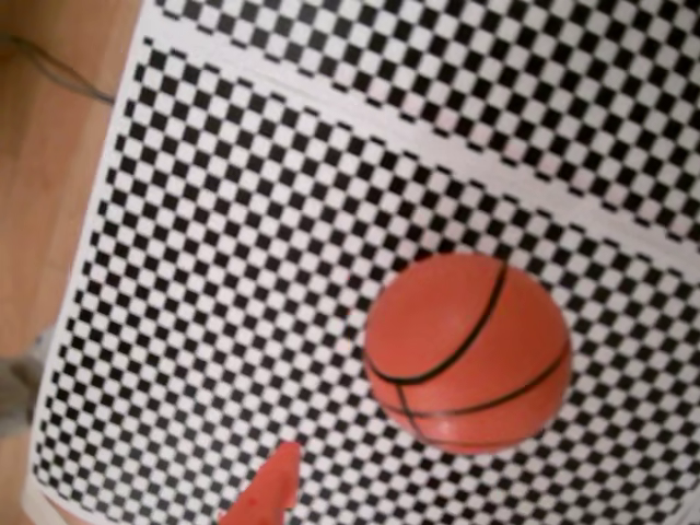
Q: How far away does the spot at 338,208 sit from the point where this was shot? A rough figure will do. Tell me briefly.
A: About 146 millimetres.
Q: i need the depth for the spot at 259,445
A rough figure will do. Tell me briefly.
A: The camera is 171 millimetres from the spot at 259,445.
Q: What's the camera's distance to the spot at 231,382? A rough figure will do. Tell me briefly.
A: Around 165 millimetres.
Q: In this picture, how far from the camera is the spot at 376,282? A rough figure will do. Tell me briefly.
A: Its depth is about 151 millimetres.
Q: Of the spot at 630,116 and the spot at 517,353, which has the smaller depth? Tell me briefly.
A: Going with the spot at 517,353.
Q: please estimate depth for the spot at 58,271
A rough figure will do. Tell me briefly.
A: 756 millimetres or so.
